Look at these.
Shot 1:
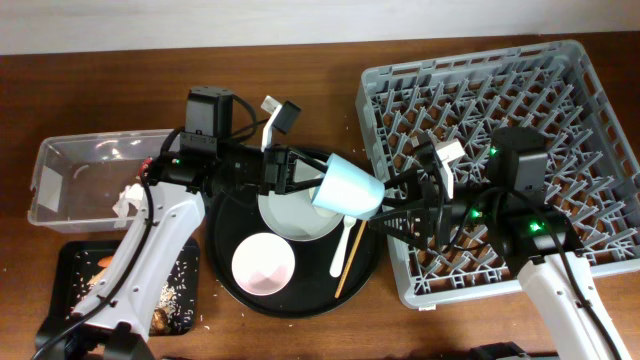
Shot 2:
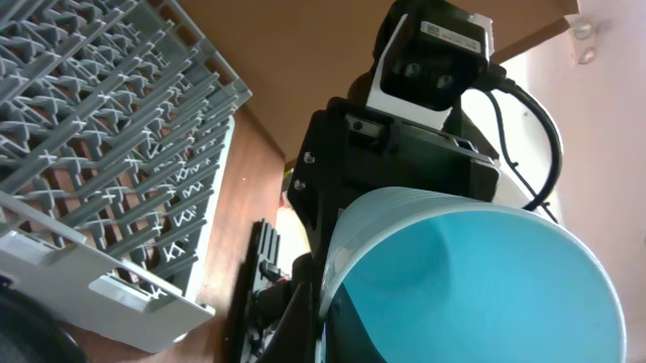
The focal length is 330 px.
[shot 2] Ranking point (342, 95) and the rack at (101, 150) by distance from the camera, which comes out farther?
Point (342, 95).
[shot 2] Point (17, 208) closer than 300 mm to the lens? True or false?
True.
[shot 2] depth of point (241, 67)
Approximately 803 mm.
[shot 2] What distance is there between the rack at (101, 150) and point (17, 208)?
Approximately 210 mm.
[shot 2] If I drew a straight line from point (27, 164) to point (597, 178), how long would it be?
Approximately 2938 mm.
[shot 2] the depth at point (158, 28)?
Approximately 575 mm.
